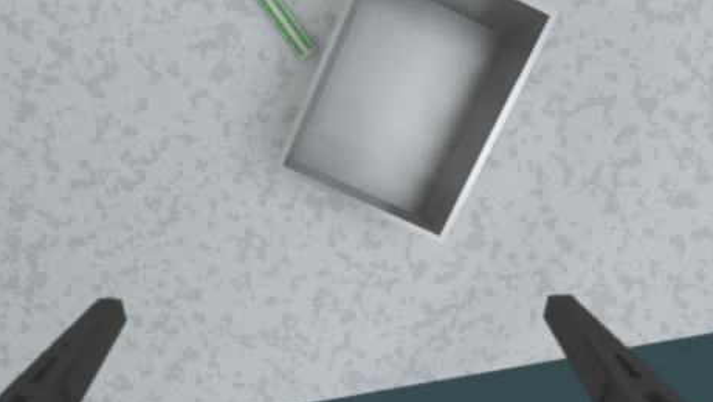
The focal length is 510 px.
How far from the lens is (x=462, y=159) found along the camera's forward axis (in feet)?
1.243

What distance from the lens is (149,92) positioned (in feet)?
1.331

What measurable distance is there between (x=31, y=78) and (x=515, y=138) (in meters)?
0.393

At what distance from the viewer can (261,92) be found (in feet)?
1.340

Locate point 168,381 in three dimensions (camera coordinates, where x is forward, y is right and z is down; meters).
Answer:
(0.439, -0.169, 0.161)

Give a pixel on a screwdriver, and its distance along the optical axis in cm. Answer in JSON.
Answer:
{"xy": [278, 11], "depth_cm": 38.6}

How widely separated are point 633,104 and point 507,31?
121 mm

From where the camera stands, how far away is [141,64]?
403 millimetres

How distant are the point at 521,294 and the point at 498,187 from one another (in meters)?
0.095

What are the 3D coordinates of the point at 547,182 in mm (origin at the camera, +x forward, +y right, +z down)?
(425, 156, -15)

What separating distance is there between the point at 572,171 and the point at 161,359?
1.265 feet

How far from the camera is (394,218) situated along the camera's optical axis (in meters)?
0.342

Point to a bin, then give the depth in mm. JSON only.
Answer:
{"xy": [414, 87], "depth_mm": 409}

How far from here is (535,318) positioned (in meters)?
0.440

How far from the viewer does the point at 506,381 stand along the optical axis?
0.920 metres

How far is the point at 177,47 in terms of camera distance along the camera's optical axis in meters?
0.402
